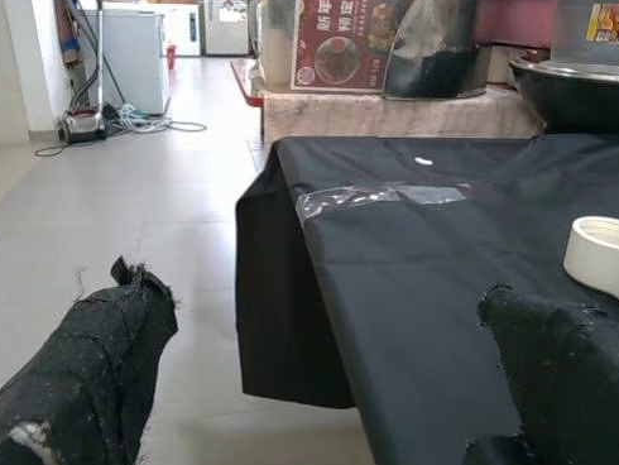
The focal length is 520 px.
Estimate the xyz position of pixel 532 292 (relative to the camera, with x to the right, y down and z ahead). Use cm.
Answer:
(14.5, 3.9, 34.2)

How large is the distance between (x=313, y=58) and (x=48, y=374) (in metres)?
0.965

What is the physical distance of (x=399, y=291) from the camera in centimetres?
35.2

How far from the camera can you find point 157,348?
9.4 cm

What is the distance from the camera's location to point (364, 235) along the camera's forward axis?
0.419 metres

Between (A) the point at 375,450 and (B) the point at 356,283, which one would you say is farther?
(B) the point at 356,283

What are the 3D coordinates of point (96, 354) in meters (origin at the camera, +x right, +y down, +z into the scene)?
(-0.030, 0.017, 0.073)

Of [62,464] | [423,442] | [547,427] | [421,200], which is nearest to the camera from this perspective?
[62,464]

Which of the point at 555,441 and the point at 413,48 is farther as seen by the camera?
the point at 413,48

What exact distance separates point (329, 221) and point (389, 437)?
8.66 inches

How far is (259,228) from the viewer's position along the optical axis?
0.772 m

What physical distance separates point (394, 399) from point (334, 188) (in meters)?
0.270

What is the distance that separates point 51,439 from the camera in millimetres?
61

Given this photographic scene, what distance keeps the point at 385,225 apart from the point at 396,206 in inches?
1.61

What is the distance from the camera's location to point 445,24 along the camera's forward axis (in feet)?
3.247

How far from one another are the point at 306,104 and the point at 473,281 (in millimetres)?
680

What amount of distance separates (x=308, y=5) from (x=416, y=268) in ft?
2.305

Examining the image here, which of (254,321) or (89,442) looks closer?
(89,442)

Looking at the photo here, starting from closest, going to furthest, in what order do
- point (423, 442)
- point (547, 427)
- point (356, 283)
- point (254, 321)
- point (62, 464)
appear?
1. point (62, 464)
2. point (547, 427)
3. point (423, 442)
4. point (356, 283)
5. point (254, 321)

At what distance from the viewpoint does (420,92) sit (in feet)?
3.285

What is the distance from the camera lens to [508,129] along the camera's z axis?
1027 millimetres

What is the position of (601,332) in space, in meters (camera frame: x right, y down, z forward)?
(0.043, 0.015, 0.077)

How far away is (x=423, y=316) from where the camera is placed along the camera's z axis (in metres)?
0.325
